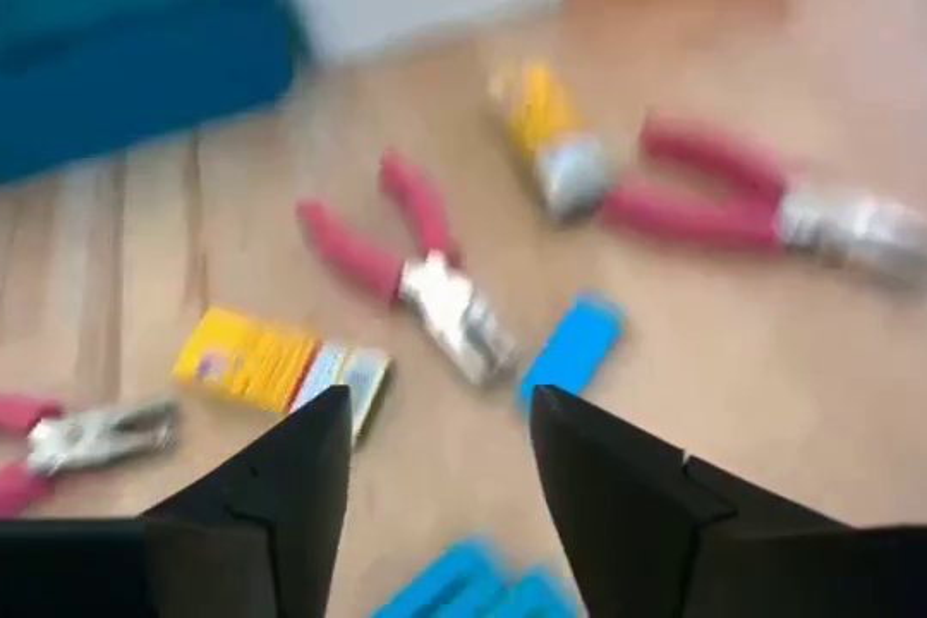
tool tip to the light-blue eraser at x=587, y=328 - 14 centimetres.
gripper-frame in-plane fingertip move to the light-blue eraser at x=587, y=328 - Right: 7 centimetres; down: 3 centimetres.
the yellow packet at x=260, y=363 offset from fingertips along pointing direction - 13 centimetres.
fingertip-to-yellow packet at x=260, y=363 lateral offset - Left: 7 centimetres.
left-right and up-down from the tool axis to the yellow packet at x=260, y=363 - Left: 7 centimetres; down: 5 centimetres.
